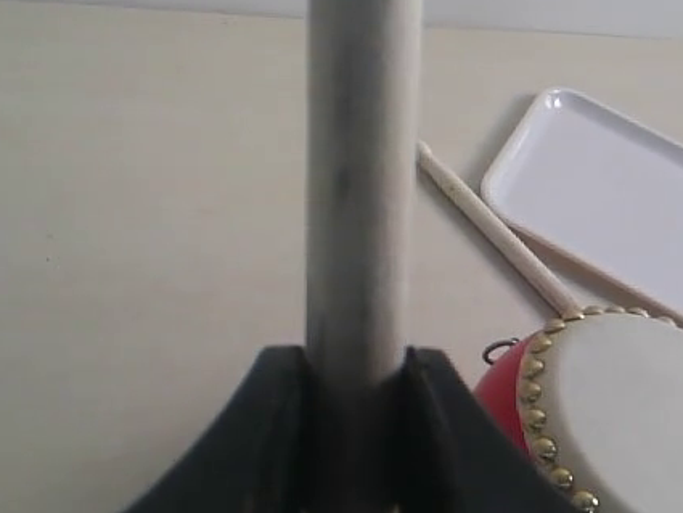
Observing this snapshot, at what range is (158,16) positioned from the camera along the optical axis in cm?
59.6

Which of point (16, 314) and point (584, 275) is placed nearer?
point (16, 314)

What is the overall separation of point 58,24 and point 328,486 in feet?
1.757

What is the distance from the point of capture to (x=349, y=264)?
96 millimetres

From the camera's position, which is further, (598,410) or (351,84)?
(598,410)

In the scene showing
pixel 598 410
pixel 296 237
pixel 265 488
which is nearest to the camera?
pixel 265 488

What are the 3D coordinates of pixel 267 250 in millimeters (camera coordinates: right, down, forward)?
(-44, -4, 467)

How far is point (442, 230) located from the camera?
0.514 metres

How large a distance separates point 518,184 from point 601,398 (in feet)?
0.897

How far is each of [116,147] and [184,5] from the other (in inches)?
6.71

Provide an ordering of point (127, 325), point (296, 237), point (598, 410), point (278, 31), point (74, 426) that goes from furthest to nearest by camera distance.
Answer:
point (278, 31)
point (296, 237)
point (127, 325)
point (74, 426)
point (598, 410)

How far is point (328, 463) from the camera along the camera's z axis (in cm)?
10.5

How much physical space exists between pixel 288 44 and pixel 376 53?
54.9 centimetres

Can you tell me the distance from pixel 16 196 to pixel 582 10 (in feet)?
1.700

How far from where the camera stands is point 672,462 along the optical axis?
30.1cm

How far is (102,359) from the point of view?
39.6 centimetres

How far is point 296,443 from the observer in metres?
0.098

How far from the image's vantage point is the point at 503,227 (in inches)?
20.29

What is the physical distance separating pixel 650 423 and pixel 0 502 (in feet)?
0.867

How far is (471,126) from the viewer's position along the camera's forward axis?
1.964 ft

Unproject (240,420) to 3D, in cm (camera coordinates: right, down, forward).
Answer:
(-1.2, 1.9, 9.4)

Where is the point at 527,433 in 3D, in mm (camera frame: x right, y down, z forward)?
(69, 65, 301)
